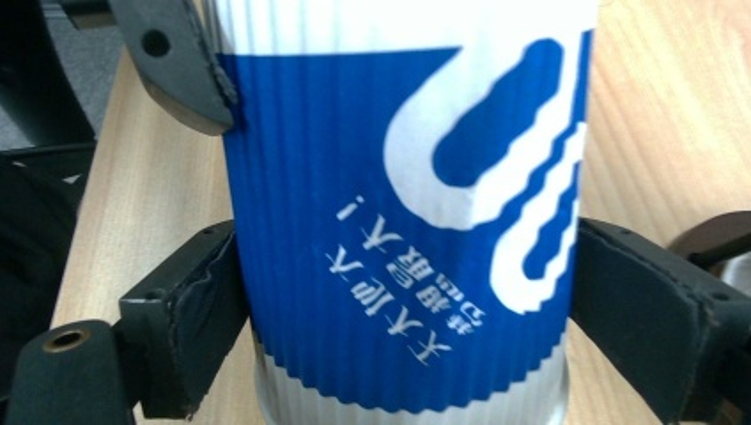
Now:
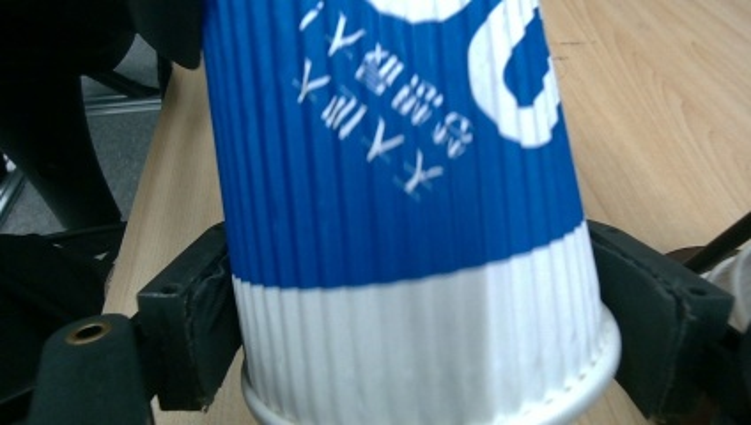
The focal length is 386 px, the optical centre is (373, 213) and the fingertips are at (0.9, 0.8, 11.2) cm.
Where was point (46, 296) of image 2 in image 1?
[8, 222]
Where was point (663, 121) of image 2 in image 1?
[719, 64]
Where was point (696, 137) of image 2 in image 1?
out of view
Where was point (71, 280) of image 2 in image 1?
[37, 205]
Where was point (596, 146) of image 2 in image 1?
[639, 88]
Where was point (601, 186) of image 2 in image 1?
[643, 136]
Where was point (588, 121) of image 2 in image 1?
[635, 58]
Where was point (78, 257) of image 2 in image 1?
[45, 180]
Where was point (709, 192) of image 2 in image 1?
out of view
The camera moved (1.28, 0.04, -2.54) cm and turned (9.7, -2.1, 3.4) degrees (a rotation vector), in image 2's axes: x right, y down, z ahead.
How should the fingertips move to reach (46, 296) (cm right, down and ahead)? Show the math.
In image 1: (8, 222)
Lens distortion: small
With the camera's turn undone = (8, 222) rotated by (-9.7, 2.1, -3.4) degrees = (29, 308)
Shift in x = 29 - 46 = -17 px
Pixels from centre = 29 - 373 = -344 px
Depth = (focal length * move right - pixels from centre * move ahead) / shift = (386 * 1.28 - (-344) * (-2.54)) / (-17) = (494.08 - 873.76) / (-17) = -379.68 / (-17) = 22.3 cm
Right of the camera ~ -19.1 cm
Down from the camera ~ 4.9 cm
Offset = (right, down, depth) - fingertips = (-19.1, 4.9, 22.3) - (0.9, 0.8, 11.2) = (-20.0, 4.1, 11.1) cm
Between the fingers? no
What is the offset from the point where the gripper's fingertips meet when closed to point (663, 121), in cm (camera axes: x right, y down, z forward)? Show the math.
In image 1: (719, 64)
Lens distortion: small
With the camera's turn undone = (719, 64) rotated by (-9.7, 2.1, -3.4) degrees = (718, 112)
Shift in x = 718 - 663 = 55 px
Pixels from centre = 718 - 373 = 345 px
Depth = (focal length * move right - pixels from centre * move ahead) / shift = (386 * 1.28 - 345 * (-2.54)) / 55 = (494.08 - (-876.3)) / 55 = 1370.38 / 55 = 24.9 cm
Right of the camera ~ 18.9 cm
Down from the camera ~ -6.0 cm
Offset = (right, down, depth) - fingertips = (18.9, -6.0, 24.9) - (0.9, 0.8, 11.2) = (18.0, -6.8, 13.7) cm
Between the fingers? no
